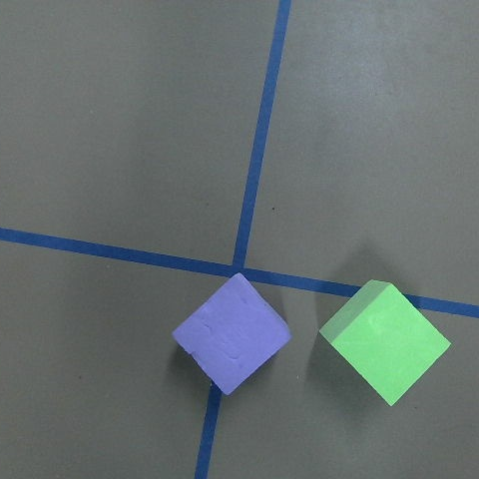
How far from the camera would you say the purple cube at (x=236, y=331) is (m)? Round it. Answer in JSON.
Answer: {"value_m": 0.32}
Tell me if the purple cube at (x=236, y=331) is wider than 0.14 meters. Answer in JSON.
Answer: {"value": false}
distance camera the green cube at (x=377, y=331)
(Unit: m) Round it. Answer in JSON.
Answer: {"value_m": 0.32}
